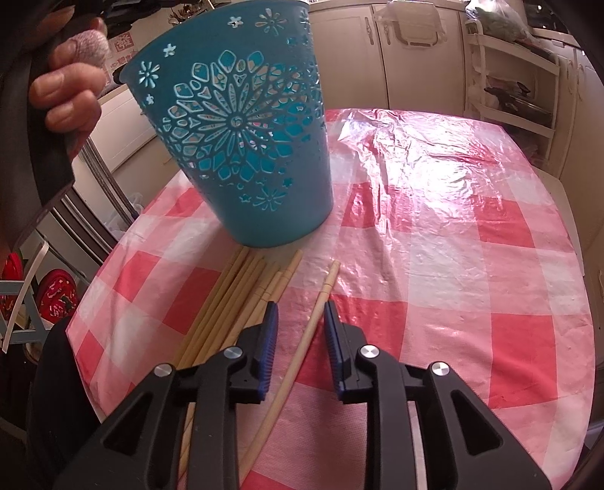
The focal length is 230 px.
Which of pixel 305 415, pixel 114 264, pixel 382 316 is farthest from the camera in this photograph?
pixel 114 264

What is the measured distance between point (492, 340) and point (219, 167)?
7.08 inches

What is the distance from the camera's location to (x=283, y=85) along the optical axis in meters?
0.092

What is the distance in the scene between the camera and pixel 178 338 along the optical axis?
0.139 metres

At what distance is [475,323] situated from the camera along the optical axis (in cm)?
9.8

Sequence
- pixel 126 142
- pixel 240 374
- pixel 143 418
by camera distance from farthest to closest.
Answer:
pixel 126 142
pixel 240 374
pixel 143 418

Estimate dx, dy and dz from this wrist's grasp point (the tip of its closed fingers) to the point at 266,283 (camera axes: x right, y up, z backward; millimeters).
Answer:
(-25, 16, -25)

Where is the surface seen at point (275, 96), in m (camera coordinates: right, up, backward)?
(-0.013, 0.076, -0.094)

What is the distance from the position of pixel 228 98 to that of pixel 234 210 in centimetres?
7.6

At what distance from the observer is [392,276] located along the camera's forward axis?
0.438 ft

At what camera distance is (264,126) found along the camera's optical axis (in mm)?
103

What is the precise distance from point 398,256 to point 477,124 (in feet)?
0.983

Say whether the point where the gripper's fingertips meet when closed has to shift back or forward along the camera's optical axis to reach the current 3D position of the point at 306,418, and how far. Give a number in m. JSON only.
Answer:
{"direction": "back", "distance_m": 0.037}

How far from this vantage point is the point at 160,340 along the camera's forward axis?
0.140 metres

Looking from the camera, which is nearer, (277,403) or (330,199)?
(277,403)

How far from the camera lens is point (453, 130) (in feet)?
0.768

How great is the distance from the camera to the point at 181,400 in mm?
61

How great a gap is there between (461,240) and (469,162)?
0.120 m

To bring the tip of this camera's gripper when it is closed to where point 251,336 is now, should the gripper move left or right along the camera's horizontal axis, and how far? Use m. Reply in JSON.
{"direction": "left", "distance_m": 0.023}

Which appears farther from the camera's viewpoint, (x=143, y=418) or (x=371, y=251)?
(x=371, y=251)

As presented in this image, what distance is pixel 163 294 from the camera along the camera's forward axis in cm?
17.0

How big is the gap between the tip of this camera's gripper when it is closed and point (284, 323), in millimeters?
13

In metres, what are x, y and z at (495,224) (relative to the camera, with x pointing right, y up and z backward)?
(0.152, 0.022, -0.134)

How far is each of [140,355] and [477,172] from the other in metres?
0.344

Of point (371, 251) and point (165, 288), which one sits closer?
point (371, 251)

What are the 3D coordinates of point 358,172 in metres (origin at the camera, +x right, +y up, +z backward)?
(0.054, 0.077, -0.211)

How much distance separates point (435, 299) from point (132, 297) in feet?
0.809
